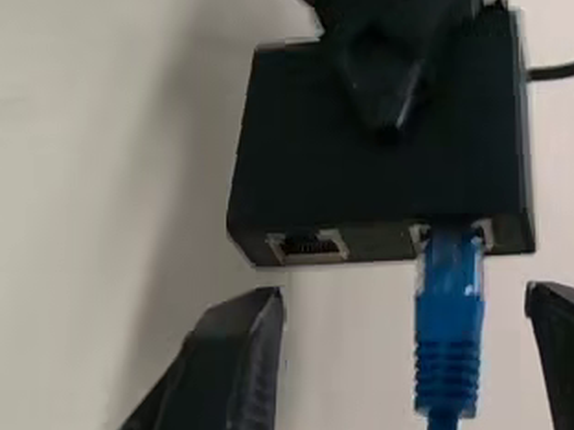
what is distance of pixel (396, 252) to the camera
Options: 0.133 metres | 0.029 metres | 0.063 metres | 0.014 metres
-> 0.133 metres
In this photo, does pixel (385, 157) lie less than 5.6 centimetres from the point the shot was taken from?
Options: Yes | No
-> No
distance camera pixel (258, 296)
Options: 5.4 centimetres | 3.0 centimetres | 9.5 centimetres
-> 9.5 centimetres
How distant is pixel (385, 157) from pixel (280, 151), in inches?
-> 0.8 inches
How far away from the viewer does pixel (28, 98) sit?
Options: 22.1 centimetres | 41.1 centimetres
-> 22.1 centimetres
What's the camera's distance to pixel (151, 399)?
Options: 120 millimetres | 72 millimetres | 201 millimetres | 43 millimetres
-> 72 millimetres
